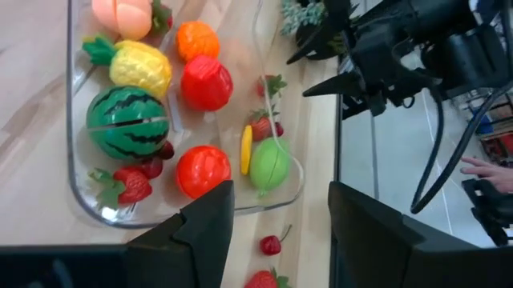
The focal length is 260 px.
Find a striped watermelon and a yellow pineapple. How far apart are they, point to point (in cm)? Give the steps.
Striped watermelon: pixel (128, 121), depth ≈ 19.0 cm
Yellow pineapple: pixel (141, 67), depth ≈ 22.4 cm
Gap in the image plane ≈ 5.0 cm
Depth gap = 22.4 - 19.0 = 3.4 cm
Total distance = √(gap in the image plane² + depth gap²) = √(5.0² + 3.4²) = 6.0 cm
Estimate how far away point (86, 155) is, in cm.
21.7
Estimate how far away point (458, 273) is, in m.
0.046
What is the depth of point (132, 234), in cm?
22.1
